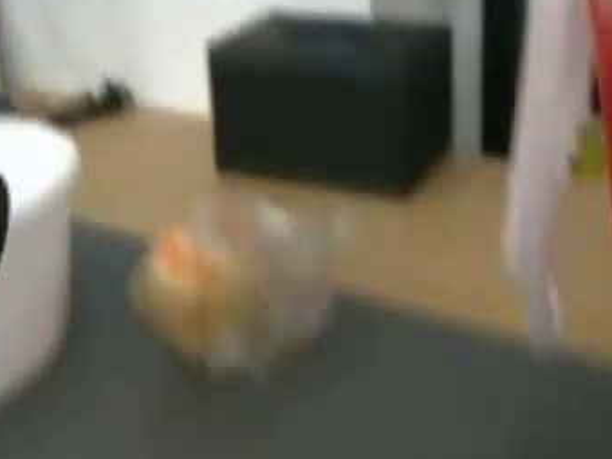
the black box size along longest axis: 22.3 centimeters.
the black box depth (from camera): 77.6 centimeters.
